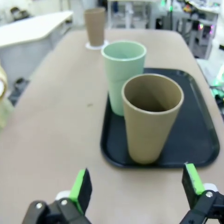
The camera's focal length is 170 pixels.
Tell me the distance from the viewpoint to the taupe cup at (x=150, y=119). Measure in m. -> ~0.208 metres
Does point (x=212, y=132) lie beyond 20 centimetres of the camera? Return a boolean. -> true
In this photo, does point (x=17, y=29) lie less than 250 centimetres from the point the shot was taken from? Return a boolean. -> true
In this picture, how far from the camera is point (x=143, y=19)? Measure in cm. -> ~295.8 centimetres
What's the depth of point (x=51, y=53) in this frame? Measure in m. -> ~0.686 metres
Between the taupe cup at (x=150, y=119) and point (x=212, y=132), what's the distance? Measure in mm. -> ~236 millimetres
